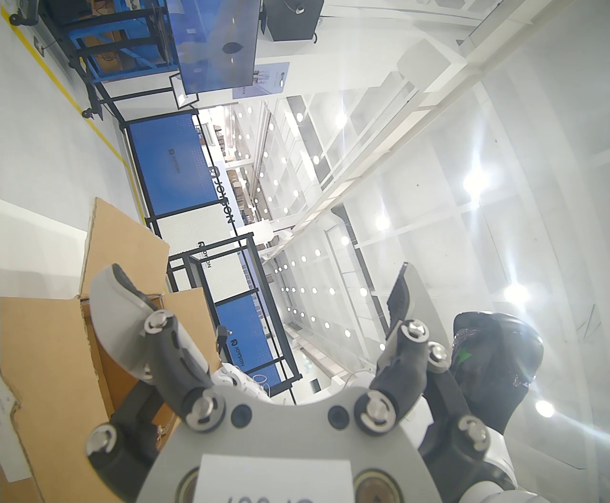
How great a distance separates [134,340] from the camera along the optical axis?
82 millimetres

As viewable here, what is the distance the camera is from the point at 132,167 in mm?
3047

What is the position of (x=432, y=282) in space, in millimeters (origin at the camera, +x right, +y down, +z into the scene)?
(2943, 560, 4677)

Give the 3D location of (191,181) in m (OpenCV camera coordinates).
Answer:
(-1.452, -1.085, 3.287)

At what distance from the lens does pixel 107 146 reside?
2422 mm

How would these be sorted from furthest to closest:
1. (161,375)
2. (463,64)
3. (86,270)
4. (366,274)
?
1. (366,274)
2. (463,64)
3. (86,270)
4. (161,375)

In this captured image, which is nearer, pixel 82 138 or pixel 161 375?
pixel 161 375

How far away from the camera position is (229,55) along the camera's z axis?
2196mm

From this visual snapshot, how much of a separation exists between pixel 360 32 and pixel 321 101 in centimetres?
173.2

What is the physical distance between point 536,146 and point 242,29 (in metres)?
4.75

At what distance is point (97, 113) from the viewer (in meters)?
2.09

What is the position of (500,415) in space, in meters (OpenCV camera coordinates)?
(0.450, 0.344, 0.448)

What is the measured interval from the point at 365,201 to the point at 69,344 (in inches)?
244.98

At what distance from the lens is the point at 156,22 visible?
1.73 m

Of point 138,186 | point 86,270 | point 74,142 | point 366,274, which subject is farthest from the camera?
point 366,274

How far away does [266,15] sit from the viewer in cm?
263.9

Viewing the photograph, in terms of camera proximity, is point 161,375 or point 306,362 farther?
point 306,362

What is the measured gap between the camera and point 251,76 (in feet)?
8.32

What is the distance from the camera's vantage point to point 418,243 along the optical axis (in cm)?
490.8

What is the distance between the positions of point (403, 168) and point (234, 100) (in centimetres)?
383.0

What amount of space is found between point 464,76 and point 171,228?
6.00 metres

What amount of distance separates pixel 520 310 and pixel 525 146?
2.79m

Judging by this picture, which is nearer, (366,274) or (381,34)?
(381,34)
